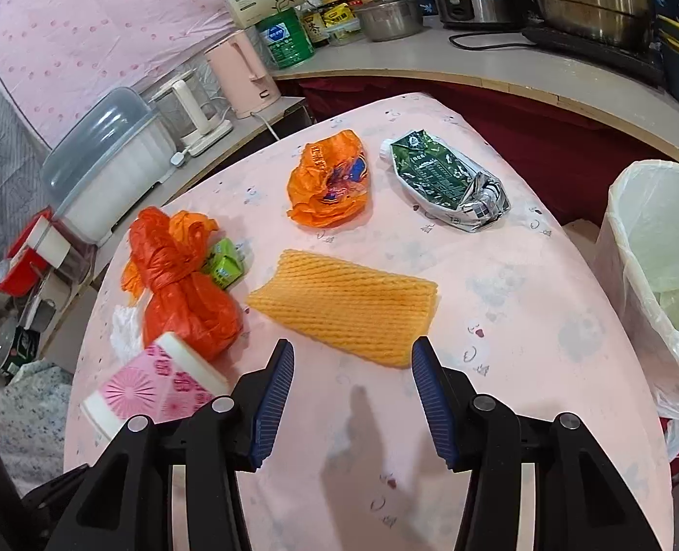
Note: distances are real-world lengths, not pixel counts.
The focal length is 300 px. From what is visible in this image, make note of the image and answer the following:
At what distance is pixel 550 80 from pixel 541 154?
0.555 ft

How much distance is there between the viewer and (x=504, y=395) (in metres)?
0.142

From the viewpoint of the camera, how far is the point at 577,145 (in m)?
0.327

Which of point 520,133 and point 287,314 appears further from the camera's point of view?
point 520,133

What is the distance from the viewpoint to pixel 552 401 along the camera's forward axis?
4.97 inches

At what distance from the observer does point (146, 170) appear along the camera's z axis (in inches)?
24.46

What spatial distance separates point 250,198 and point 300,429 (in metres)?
0.292

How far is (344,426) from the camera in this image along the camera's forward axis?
0.169 meters

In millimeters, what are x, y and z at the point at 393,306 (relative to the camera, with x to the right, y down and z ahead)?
(35, 20, 190)

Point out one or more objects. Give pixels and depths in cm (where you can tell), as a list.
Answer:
- small green carton (224, 264): 26.7 cm
- table (520, 309): 16.6 cm
- foam net sleeve (346, 309)

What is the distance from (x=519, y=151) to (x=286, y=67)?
2.270ft

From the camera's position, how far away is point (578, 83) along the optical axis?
0.242 metres

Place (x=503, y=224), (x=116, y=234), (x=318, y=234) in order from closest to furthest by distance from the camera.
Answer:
(x=503, y=224)
(x=318, y=234)
(x=116, y=234)

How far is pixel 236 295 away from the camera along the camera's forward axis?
0.273 m

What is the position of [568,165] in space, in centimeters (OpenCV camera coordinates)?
(38.3, -18.6, 37.2)

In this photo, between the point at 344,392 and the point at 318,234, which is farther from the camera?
the point at 318,234

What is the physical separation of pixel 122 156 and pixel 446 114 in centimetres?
71.1

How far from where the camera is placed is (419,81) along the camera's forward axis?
0.418 metres
